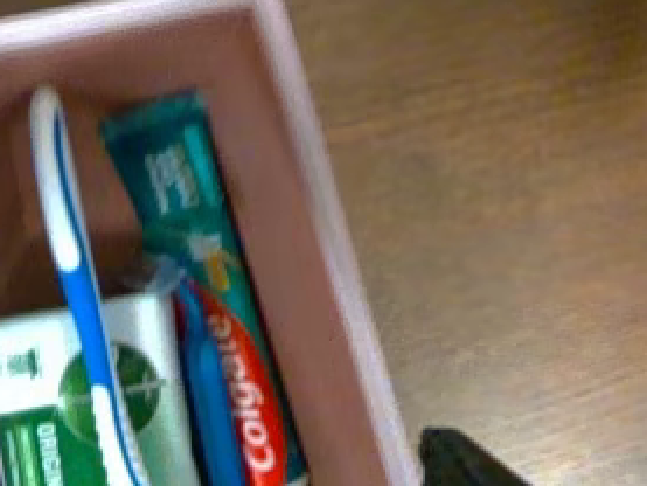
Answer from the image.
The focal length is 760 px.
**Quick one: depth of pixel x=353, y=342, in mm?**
Around 179 mm.

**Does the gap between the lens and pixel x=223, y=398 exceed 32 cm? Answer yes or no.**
No.

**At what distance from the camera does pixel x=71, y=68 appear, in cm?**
Around 18.8 cm.

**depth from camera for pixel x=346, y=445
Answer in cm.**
Around 20.3 cm.

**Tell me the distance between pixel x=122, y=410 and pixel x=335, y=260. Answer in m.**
Around 0.077 m.

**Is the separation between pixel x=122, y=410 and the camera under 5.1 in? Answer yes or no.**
No.

